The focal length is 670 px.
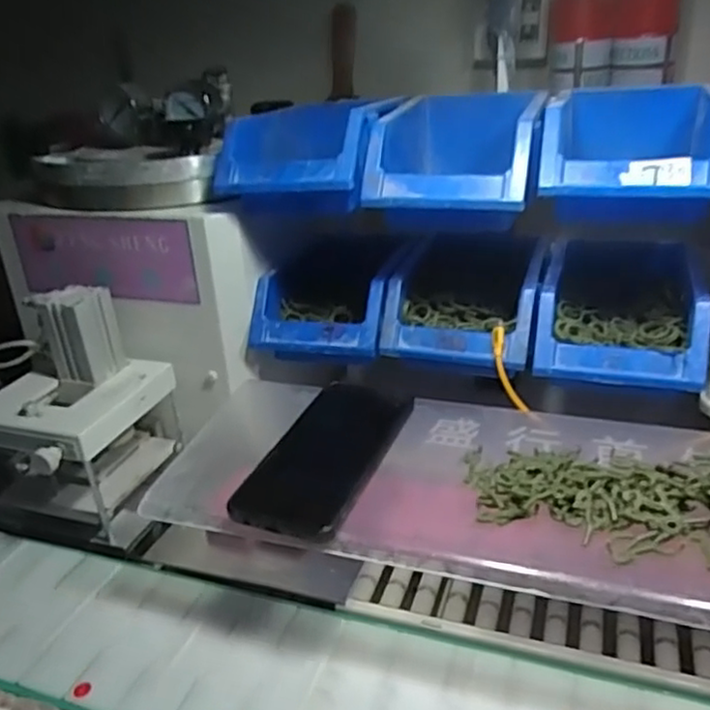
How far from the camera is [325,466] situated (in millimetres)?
459

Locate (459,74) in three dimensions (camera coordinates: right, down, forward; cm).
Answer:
(13.2, -35.1, 83.9)

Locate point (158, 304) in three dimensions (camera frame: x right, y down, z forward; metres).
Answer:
(-0.177, -0.046, 0.603)

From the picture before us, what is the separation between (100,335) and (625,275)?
46.7 centimetres

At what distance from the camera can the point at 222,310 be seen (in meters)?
0.596

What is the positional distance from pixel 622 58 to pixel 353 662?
25.52 inches

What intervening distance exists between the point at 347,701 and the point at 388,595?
10.2 cm

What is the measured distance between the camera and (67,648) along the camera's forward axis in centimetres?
45.5

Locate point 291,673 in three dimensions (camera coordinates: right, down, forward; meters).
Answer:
(-0.040, 0.203, 0.427)

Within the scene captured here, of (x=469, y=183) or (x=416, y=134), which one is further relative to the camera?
(x=416, y=134)

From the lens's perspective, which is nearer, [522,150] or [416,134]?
[522,150]

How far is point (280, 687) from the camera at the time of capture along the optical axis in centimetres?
41.8

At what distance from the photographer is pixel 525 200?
0.473 metres

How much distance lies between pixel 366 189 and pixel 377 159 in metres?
0.026

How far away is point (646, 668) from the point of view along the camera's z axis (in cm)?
41.8

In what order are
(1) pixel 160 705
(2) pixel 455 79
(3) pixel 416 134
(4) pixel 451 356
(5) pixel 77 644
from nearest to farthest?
(1) pixel 160 705
(5) pixel 77 644
(4) pixel 451 356
(3) pixel 416 134
(2) pixel 455 79

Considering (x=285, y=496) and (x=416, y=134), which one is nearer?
(x=285, y=496)

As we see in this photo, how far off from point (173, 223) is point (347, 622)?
35.5 centimetres

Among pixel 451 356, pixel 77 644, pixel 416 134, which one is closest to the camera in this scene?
pixel 77 644

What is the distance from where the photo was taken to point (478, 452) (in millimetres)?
463

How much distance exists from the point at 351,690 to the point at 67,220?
0.465m

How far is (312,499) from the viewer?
432 mm

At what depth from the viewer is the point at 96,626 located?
472 mm
